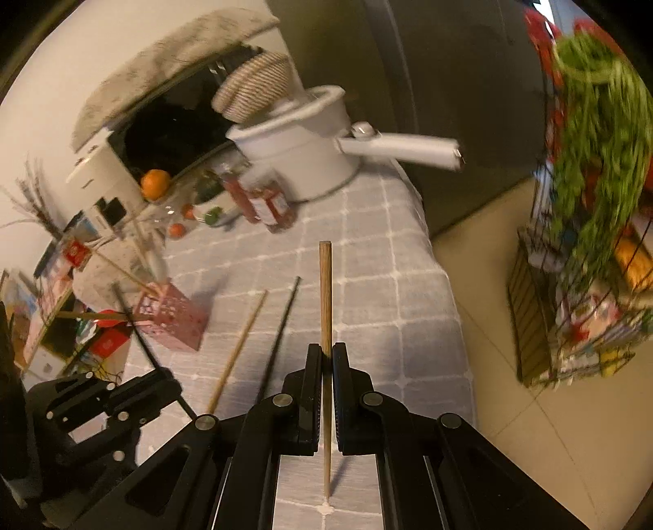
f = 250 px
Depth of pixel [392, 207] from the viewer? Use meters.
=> Pixel [392, 207] sits about 0.386 m away.
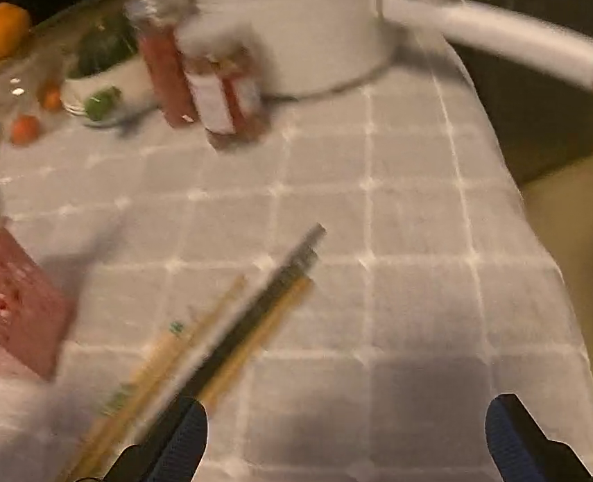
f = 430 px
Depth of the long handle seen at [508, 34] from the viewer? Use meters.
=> The long handle seen at [508, 34] sits about 0.282 m away.
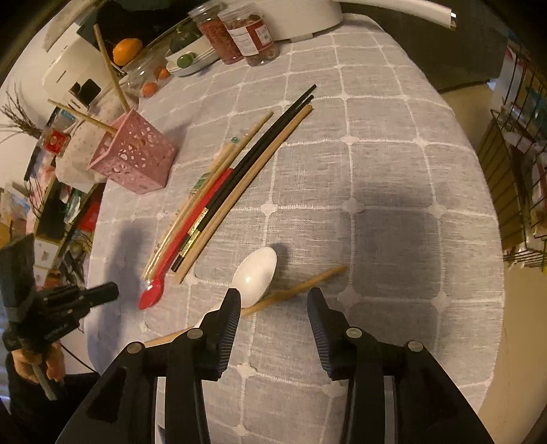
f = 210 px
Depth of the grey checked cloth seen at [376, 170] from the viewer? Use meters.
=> The grey checked cloth seen at [376, 170] sits about 0.156 m away.
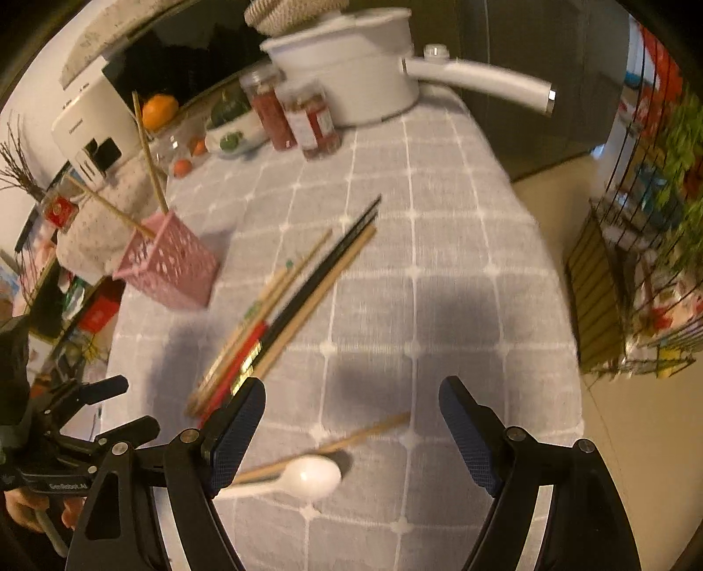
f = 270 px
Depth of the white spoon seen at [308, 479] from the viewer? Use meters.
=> The white spoon seen at [308, 479] sits about 0.176 m away.
